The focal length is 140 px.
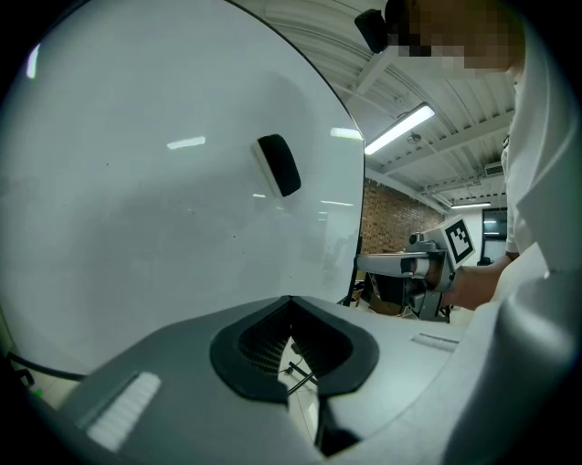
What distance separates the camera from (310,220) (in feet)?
1.178

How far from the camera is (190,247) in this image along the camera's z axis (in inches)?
6.65

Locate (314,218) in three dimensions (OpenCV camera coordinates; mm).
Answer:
(65, -38, 374)

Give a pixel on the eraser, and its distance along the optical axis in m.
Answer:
(279, 164), 0.231 m

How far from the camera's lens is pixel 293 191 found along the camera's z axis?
263mm

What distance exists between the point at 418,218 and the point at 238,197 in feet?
17.426

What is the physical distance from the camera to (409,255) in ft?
0.500

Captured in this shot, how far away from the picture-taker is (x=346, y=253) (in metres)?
0.580

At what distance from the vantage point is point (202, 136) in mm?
159

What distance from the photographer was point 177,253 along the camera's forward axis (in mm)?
157

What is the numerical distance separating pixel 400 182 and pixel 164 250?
4818 millimetres

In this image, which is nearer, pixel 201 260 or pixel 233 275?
pixel 201 260

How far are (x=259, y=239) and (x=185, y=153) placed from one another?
184 millimetres

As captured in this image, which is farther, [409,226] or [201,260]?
[409,226]

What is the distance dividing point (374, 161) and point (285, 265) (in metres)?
3.823

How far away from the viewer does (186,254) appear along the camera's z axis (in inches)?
6.52

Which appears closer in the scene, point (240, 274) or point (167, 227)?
point (167, 227)

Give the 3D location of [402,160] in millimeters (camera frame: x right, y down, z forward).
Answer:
(2560, -1662, 2441)
